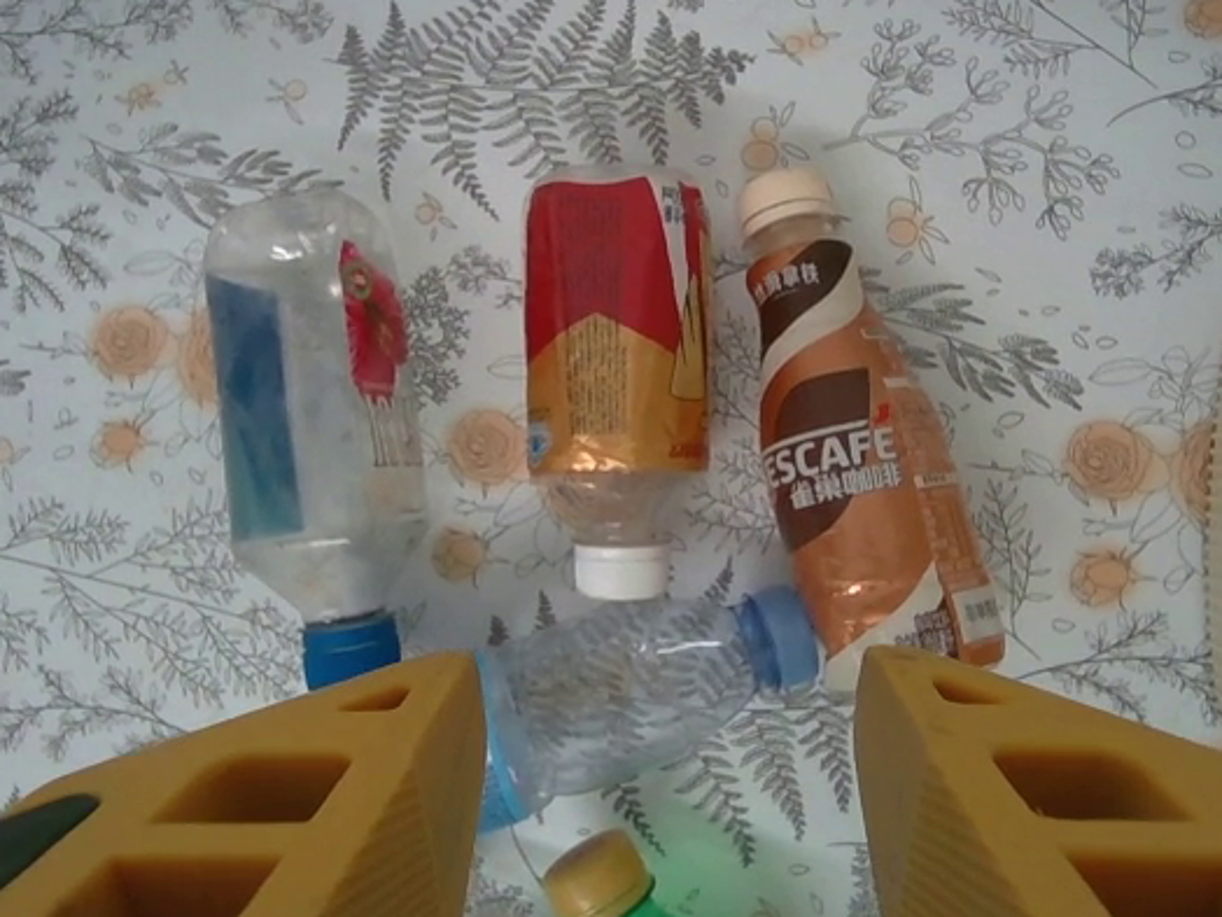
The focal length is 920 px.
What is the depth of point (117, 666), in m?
0.337
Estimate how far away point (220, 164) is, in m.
0.355
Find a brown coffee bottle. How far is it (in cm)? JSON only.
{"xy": [852, 458], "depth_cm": 26.2}
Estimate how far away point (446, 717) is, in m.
0.080
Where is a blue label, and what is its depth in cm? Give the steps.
Position in the image: (260, 409)
Opposite edges: (241, 284), (268, 535)
Size in the image = √((268 - 241)² + (535 - 284)²) = 252 px
Physical size ≈ 8.2 cm
Depth = focal length × physical size / size in the image = 920 × 8.2 / 252 = 29.9 cm
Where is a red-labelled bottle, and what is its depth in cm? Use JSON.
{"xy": [612, 365], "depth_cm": 27.1}
